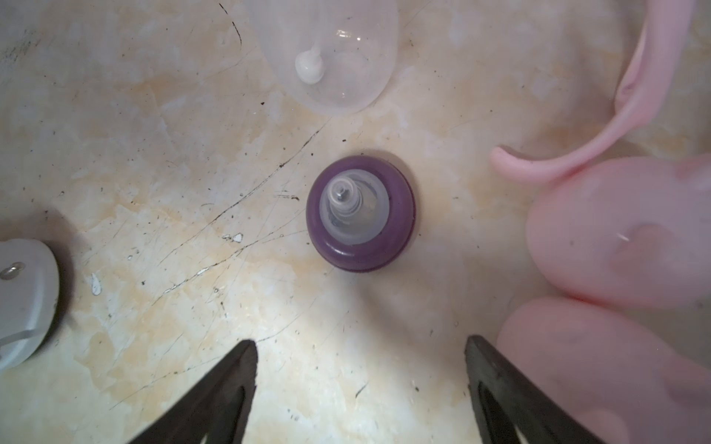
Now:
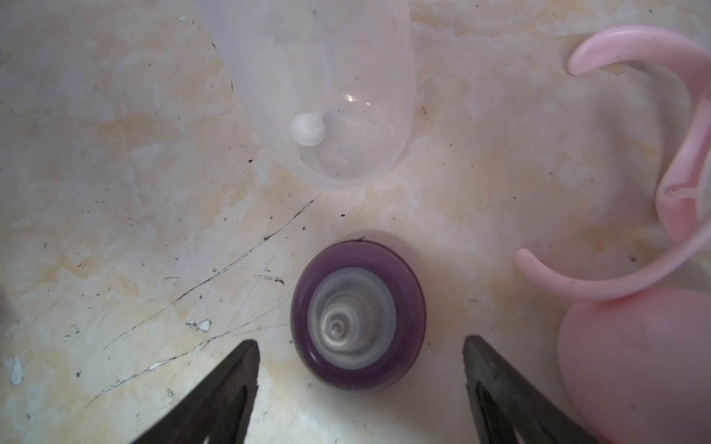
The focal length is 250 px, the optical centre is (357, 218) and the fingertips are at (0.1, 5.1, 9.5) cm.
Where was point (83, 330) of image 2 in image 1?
[142, 251]
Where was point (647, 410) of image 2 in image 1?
[582, 244]
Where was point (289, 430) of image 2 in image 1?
[311, 307]
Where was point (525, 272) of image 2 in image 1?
[497, 166]
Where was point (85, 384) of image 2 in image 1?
[150, 289]
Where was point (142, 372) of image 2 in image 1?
[192, 276]
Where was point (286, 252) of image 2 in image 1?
[298, 175]
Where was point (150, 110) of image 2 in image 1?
[172, 69]
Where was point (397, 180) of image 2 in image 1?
[389, 106]
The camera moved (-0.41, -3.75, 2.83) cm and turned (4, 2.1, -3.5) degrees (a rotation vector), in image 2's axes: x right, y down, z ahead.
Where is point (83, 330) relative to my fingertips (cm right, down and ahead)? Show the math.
In image 1: (142, 251)
Lens distortion: small
Corrected for the turn = (142, 251) rotated by (-4, -2.1, 3.5) degrees = (121, 256)
Parallax in y = 256 - 330 = -74 px
Pixels from centre = 256 - 218 = 38 px
Depth = (focal length * move down - pixels from centre * move ahead) / parallax = (250 * (-3.75) - 38 * 2.83) / (-74) = (-937.5 - 107.54) / (-74) = -1045.04 / (-74) = 14.1 cm
Right of the camera ≈ -15.6 cm
Down from the camera ≈ 6.0 cm
From the fingertips = (right, down, depth) - fingertips = (-15.6, 6.0, 14.1) - (0.1, 5.1, 9.5) = (-15.7, 0.9, 4.6) cm
Would the fingertips close on that exact spot? no
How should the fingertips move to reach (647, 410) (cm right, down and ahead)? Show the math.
In image 1: (582, 244)
Lens distortion: small
Corrected for the turn = (582, 244) rotated by (-4, -2.1, 3.5) degrees = (566, 274)
Parallax in y = 274 - 410 = -136 px
Pixels from centre = 274 - 218 = 56 px
Depth = (focal length * move down - pixels from centre * move ahead) / parallax = (250 * (-3.75) - 56 * 2.83) / (-136) = (-937.5 - 158.48) / (-136) = -1095.98 / (-136) = 8.1 cm
Right of the camera ≈ 9.4 cm
Down from the camera ≈ 5.9 cm
From the fingertips = (right, down, depth) - fingertips = (9.4, 5.9, 8.1) - (0.1, 5.1, 9.5) = (9.3, 0.8, -1.4) cm
Would the fingertips close on that exact spot? no
